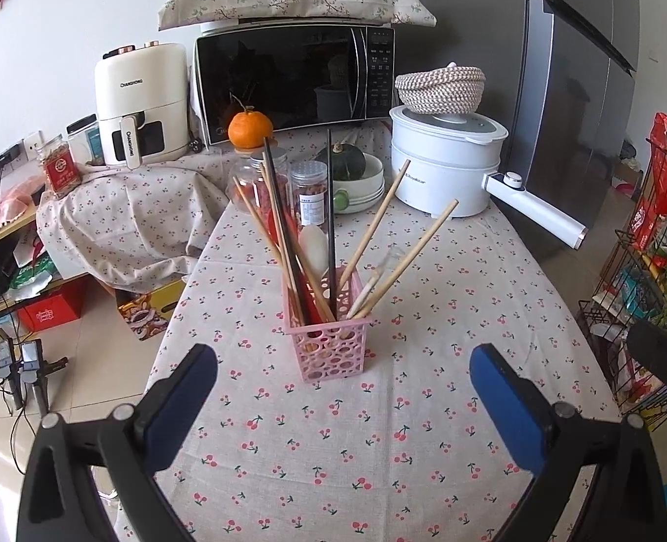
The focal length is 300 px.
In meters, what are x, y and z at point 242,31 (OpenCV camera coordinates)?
(-0.183, -0.468, 0.434)

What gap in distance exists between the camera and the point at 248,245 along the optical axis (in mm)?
499

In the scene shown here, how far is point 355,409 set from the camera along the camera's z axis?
0.958 feet

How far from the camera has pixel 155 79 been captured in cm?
46.9

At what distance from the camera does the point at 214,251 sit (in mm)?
489

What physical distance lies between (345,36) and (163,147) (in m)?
0.477

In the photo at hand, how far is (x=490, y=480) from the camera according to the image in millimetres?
212

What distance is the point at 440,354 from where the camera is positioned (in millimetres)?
338

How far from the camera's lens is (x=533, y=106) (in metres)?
0.465

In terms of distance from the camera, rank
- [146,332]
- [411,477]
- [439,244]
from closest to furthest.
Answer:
[411,477] → [439,244] → [146,332]

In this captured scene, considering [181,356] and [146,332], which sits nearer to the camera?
[181,356]

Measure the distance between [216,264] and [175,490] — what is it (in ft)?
1.134

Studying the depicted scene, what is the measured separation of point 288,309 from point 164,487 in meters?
0.234

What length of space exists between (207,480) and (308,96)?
2.284 ft

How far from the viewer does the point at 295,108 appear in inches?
23.43

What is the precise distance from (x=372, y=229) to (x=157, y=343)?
71.5 cm

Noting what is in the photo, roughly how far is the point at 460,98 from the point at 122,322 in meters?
1.036

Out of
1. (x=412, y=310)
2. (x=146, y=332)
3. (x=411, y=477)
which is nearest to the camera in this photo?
(x=411, y=477)

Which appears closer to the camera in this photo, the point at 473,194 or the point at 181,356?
the point at 181,356

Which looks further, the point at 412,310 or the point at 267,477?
the point at 412,310

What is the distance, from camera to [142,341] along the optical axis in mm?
710

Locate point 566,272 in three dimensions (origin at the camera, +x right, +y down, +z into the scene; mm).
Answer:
(846, 15, 859)

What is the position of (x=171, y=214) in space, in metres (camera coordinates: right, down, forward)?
(-0.378, -0.128, 0.621)
